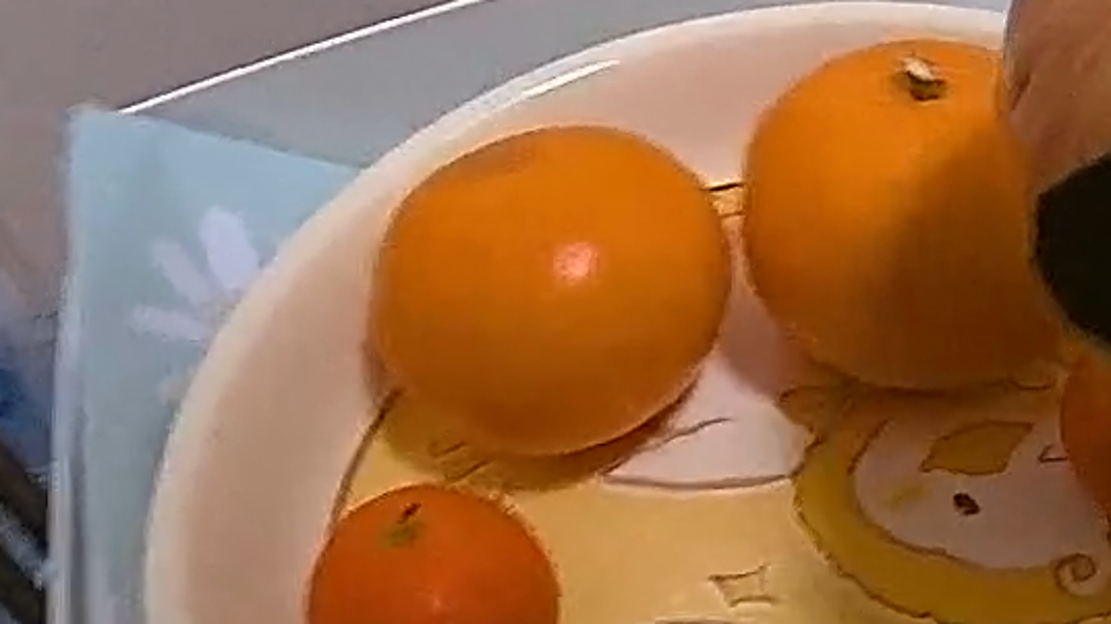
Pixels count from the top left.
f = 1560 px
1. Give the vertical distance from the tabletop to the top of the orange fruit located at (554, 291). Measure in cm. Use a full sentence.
The top of the orange fruit located at (554, 291) is 4.3 centimeters above the tabletop.
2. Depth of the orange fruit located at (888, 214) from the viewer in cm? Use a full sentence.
The distance from the camera to the orange fruit located at (888, 214) comes out to 22.6 centimeters.
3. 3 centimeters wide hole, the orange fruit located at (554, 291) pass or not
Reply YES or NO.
NO
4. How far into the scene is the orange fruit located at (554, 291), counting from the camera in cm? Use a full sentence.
The depth of the orange fruit located at (554, 291) is 23.1 centimeters.
